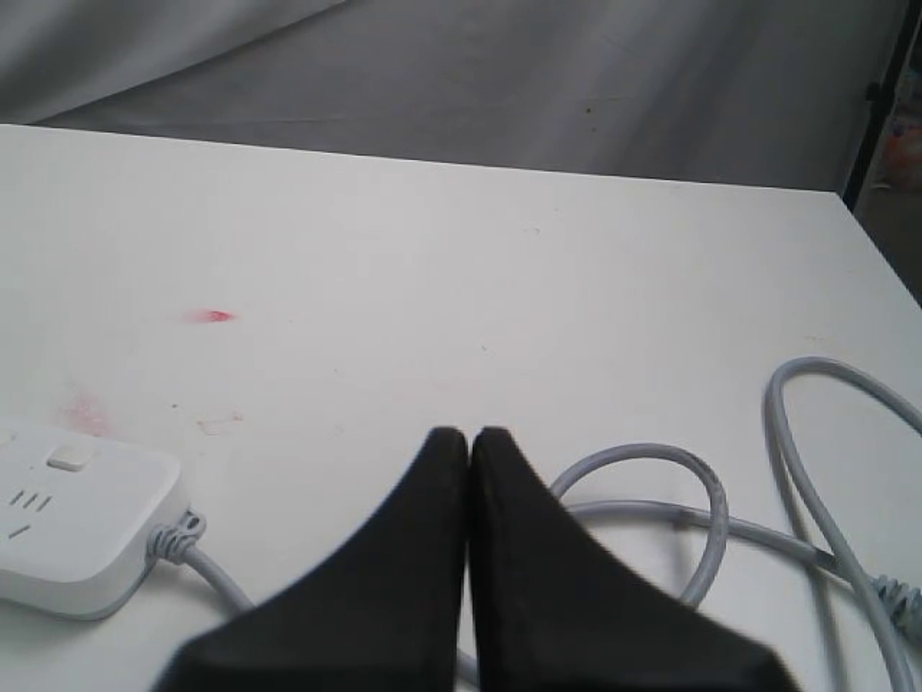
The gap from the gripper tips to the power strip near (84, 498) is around 0.235 meters.
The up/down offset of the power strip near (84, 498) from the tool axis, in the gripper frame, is 0.098 meters down.
